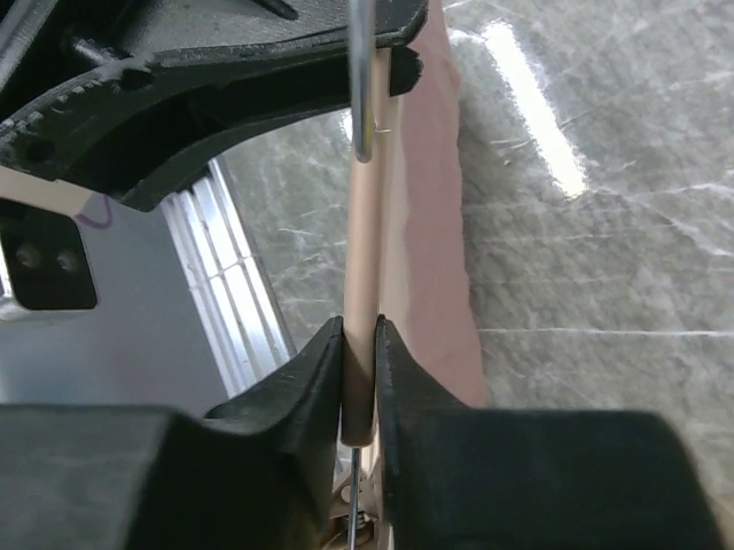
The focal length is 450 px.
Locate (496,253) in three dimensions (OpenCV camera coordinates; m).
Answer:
(0.101, -0.016, 0.378)

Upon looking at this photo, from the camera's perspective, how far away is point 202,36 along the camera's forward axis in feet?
0.415

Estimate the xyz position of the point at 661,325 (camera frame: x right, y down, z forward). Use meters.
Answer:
(0.214, 0.040, 0.335)

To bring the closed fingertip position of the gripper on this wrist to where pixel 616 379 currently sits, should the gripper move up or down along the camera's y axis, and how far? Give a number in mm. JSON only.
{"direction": "down", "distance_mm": 65}

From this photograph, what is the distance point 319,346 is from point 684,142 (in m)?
0.341

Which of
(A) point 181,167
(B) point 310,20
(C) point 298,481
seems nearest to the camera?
(C) point 298,481

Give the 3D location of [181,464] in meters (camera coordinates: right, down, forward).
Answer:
(-0.016, 0.016, 0.037)

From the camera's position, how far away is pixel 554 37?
36.0cm

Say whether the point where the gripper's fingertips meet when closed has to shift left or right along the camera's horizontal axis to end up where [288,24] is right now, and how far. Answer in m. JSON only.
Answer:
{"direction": "left", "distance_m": 0.019}

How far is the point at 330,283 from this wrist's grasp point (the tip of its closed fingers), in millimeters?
290

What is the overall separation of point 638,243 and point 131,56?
34.6 cm

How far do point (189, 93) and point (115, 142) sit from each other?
0.094 ft

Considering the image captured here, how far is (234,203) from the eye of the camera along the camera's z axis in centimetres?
47.8

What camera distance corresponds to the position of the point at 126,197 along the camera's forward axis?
0.165 m

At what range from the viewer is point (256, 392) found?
86 millimetres

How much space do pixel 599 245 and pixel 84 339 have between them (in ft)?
1.948

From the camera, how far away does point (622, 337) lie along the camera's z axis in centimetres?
34.5

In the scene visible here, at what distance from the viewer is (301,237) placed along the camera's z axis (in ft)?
1.470

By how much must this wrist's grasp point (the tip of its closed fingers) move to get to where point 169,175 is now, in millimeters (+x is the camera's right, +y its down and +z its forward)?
(-73, -55, 21)

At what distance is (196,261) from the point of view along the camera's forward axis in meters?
0.496

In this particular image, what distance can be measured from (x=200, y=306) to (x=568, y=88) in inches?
16.36

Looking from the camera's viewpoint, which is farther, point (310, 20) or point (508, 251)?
point (508, 251)

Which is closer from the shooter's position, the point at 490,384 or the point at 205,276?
the point at 490,384

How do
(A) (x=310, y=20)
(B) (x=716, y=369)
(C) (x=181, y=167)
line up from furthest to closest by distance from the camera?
(B) (x=716, y=369) > (C) (x=181, y=167) > (A) (x=310, y=20)

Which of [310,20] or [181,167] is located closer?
[310,20]

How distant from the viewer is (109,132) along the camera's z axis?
13.7 centimetres

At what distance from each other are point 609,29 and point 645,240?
0.165 m
